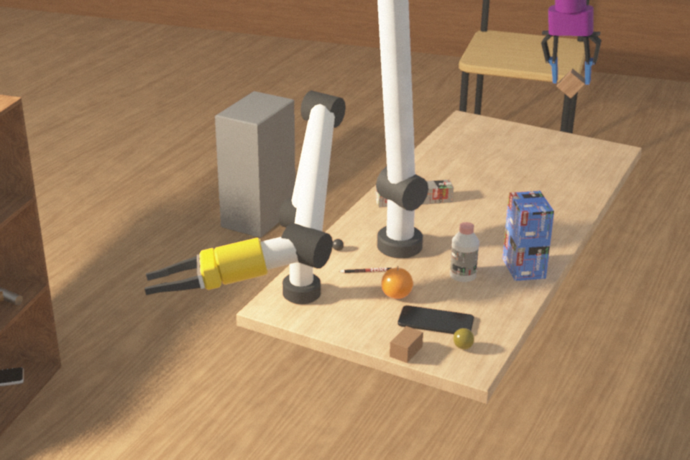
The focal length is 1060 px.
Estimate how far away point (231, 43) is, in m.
5.41
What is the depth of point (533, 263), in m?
2.20
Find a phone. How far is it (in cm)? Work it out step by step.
Position in the image: (434, 319)
Endpoints: (399, 315), (471, 325)
Apparent size = √((471 - 399)² + (325 - 315)²) = 73 px
Actual size ≈ 14.1 cm
Depth = focal length × actual size / apparent size = 1060 × 14.1 / 73 = 204.7 cm
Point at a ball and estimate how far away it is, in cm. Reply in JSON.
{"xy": [463, 338], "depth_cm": 197.5}
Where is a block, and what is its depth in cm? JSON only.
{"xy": [571, 83], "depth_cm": 248.7}
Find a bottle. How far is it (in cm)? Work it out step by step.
Position in the image: (464, 254)
Endpoints: (462, 281), (467, 222)
Apparent size = √((467 - 462)² + (281 - 222)²) = 59 px
Actual size ≈ 12.8 cm
Depth = focal length × actual size / apparent size = 1060 × 12.8 / 59 = 230.0 cm
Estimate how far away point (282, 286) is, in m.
2.13
